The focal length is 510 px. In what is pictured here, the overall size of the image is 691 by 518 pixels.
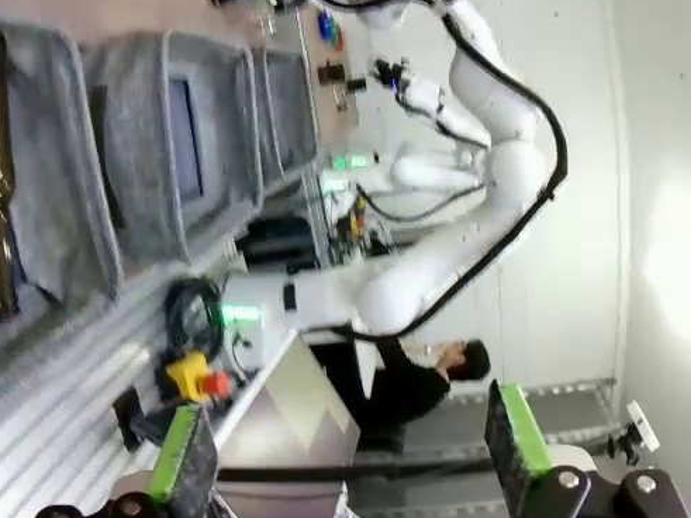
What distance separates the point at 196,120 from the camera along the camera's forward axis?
2.135 feet

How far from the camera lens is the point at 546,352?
3.872 m

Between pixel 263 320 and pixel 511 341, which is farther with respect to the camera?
pixel 511 341

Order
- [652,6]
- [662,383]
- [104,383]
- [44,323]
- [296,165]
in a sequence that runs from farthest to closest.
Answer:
[662,383] → [652,6] → [296,165] → [104,383] → [44,323]

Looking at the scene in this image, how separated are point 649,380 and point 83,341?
12.306 feet

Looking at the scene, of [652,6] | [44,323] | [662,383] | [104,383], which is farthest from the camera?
[662,383]

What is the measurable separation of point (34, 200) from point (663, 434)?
3.798 m

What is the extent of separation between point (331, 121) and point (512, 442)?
2.261 meters

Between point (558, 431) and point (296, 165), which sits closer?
point (296, 165)

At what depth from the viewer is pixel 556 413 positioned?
12.405 ft

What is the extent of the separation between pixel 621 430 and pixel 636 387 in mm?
3619

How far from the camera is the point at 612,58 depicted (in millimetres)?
3009

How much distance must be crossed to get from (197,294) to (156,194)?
49.2 cm

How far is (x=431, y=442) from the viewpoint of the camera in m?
3.713

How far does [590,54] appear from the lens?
3032mm

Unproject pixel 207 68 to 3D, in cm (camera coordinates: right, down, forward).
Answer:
(-18.6, -26.0, 64.4)

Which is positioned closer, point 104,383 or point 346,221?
point 104,383

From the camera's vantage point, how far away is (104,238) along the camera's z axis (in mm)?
365

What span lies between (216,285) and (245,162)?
0.341 m

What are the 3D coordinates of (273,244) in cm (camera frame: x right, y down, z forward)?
(-37.2, -7.8, 263.4)

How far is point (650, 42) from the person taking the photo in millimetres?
2438

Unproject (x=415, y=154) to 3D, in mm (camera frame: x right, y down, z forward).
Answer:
(300, -447, 2129)

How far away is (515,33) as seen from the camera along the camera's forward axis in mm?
3077
